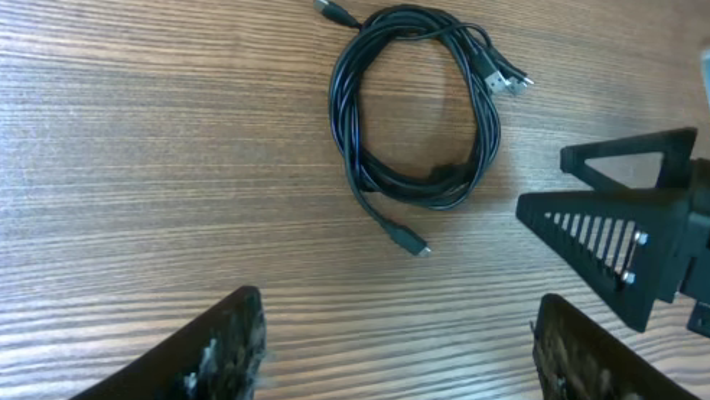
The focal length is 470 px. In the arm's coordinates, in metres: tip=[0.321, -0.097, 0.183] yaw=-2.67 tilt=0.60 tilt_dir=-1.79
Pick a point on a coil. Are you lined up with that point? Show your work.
Coil: at (413, 104)
Going straight down, the gripper lands at: (270, 202)
Offset right in the picture: about 0.092 m
Offset up in the picture: about 0.062 m
Picture right, in the arm's axes = (cos(yaw), sin(yaw)) = (cos(-2.67), sin(-2.67)) = (-0.891, -0.454)
Picture up, in the arm's axes = (-sin(yaw), cos(yaw)) = (0.454, -0.891)
Move = offset right * picture right + offset up * picture up = 0.092 * (-0.891, -0.454) + 0.062 * (0.454, -0.891) = (-0.054, -0.097) m
Target = tip + move = (0.321, -0.097) + (-0.054, -0.097) = (0.267, -0.194) m
Length of the move = sqrt((-0.054)^2 + (-0.097)^2) = 0.111 m
Lined up (within 0.02 m)? 0.111 >= 0.02, so no
